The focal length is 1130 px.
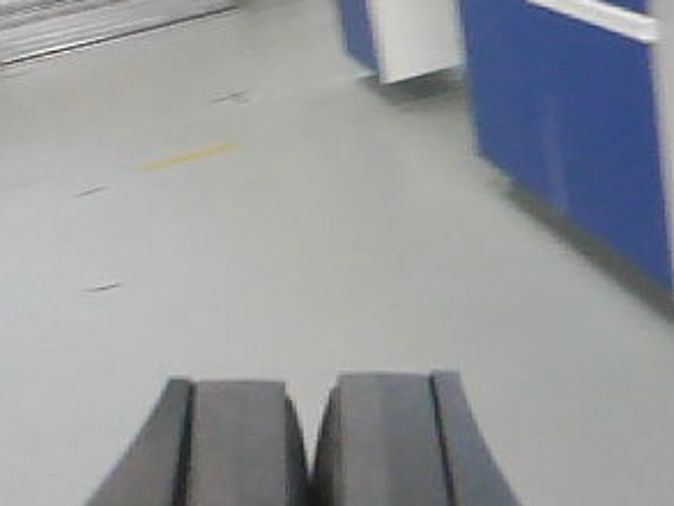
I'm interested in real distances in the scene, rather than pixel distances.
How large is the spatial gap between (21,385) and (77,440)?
249 mm

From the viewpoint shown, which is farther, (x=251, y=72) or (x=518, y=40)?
(x=251, y=72)

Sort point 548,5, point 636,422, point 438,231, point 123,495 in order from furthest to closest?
point 438,231
point 548,5
point 636,422
point 123,495

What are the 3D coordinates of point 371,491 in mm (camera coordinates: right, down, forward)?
(3, 21, 101)

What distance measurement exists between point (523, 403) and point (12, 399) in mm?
901

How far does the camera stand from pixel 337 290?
7.236 ft

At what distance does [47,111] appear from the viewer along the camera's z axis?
367.8cm

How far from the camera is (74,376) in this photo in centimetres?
208.2

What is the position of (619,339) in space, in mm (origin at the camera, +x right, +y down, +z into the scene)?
(461, 139, 1892)

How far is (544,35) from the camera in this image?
1.99 meters

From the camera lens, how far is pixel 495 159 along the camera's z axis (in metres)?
2.45

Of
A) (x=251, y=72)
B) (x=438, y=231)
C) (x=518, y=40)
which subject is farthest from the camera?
(x=251, y=72)

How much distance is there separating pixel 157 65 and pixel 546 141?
7.175 feet

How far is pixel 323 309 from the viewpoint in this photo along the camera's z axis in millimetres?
2146

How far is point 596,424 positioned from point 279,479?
1663 mm

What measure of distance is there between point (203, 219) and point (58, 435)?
2.720ft

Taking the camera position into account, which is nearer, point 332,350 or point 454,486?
point 454,486

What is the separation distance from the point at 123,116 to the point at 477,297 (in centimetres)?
175.9

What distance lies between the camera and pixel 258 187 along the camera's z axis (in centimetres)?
275.8

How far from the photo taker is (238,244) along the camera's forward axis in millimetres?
2477

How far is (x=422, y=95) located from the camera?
3158 millimetres

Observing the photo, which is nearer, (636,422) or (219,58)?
(636,422)

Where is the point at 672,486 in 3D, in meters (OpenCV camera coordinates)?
(0.443, 0.307, 1.557)
